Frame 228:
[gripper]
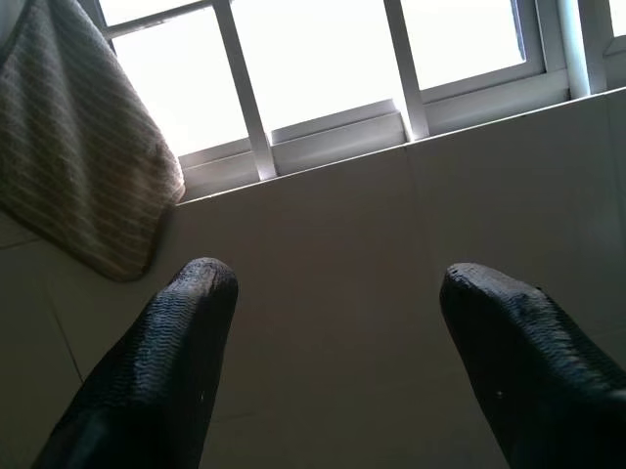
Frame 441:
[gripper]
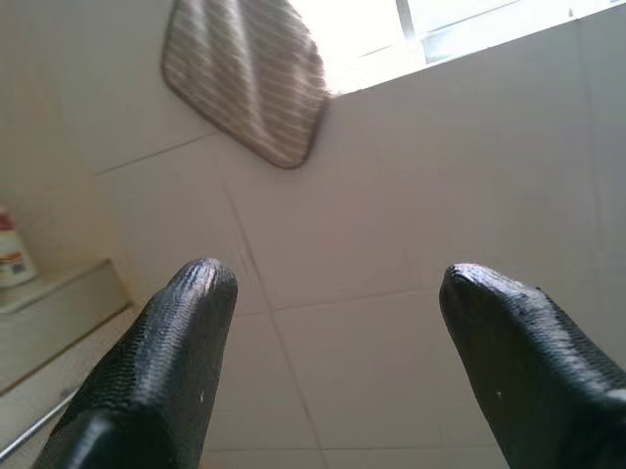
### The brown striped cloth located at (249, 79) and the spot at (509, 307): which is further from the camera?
The brown striped cloth located at (249, 79)

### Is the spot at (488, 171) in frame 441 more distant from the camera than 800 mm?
No

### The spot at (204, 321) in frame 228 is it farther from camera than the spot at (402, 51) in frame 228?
No

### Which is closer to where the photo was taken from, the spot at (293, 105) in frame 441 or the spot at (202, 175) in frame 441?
The spot at (293, 105) in frame 441

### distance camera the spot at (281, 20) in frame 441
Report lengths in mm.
427 mm

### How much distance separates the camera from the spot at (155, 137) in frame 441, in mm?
492 mm

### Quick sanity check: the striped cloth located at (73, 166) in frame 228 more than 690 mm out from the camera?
No

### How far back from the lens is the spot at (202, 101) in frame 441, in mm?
436 mm

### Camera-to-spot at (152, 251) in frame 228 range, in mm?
373 mm

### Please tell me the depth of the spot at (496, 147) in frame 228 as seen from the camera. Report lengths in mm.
368 mm

